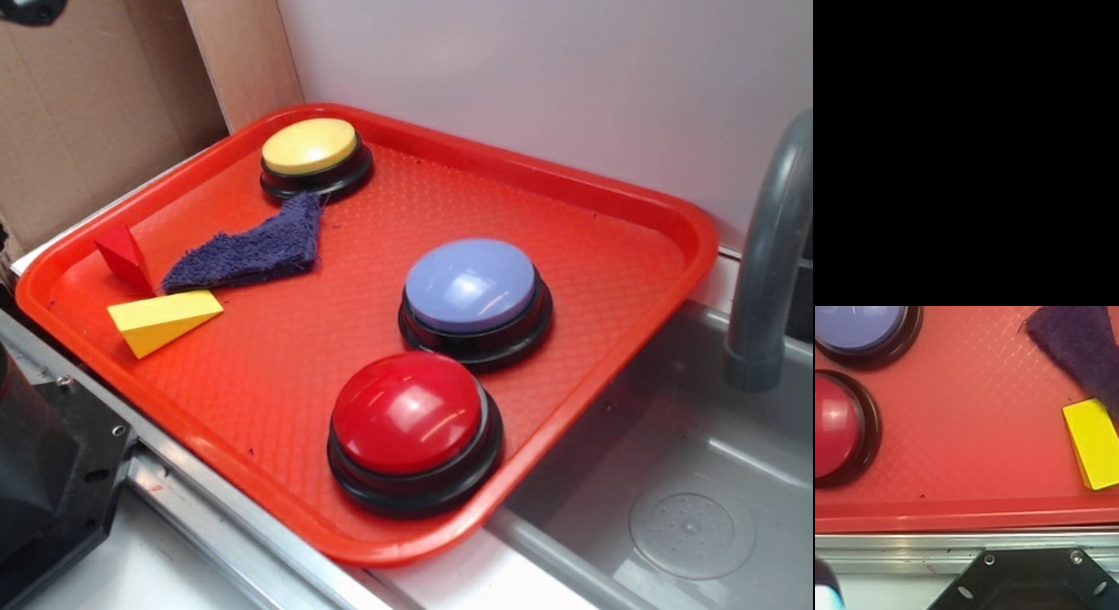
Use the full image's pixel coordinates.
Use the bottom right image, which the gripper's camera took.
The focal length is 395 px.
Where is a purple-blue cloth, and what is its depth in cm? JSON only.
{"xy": [1089, 340], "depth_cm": 27.6}
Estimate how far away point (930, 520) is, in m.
0.273
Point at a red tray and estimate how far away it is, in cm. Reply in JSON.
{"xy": [992, 494], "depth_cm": 28.6}
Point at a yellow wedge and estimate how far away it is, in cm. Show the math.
Location: (1095, 443)
Edges: (1084, 400), (1111, 487)
Size in pixels = √((1111 − 1084)² + (487 − 400)²) = 91 px
Physical size ≈ 6.4 cm
Depth = focal length × physical size ÷ size in pixels = 395 × 6.4 ÷ 91 = 27.8 cm
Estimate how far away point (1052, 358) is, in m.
0.290
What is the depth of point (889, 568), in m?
0.283
